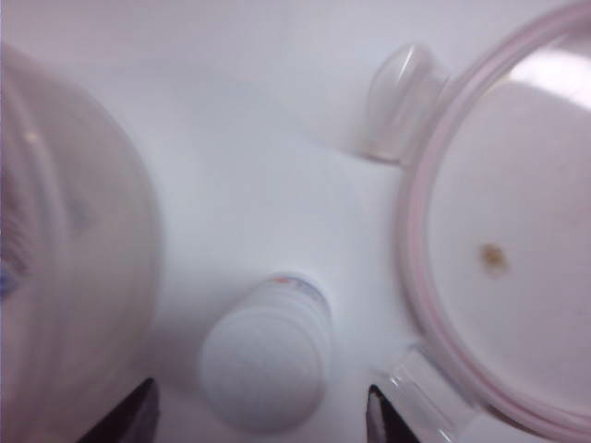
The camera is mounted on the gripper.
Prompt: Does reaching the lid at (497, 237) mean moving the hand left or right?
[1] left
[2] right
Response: 2

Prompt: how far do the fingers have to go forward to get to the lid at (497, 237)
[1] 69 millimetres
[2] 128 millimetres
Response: 1

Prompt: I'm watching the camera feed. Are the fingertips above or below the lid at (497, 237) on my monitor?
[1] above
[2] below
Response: 2

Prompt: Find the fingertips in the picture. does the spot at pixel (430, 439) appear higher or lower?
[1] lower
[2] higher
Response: 1

